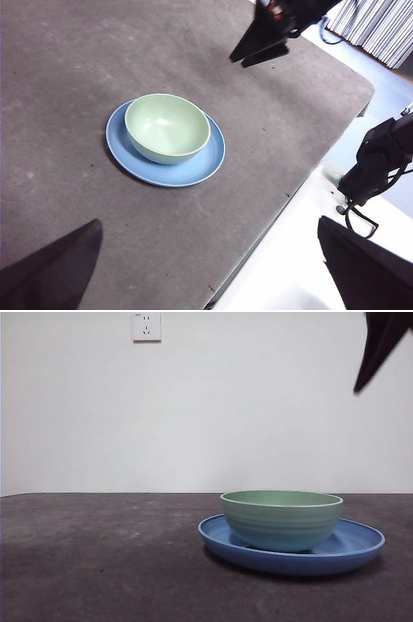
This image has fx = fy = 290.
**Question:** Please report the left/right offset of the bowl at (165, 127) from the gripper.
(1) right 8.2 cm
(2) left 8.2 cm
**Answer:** (2) left 8.2 cm

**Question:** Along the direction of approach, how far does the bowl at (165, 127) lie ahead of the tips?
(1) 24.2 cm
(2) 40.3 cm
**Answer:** (2) 40.3 cm

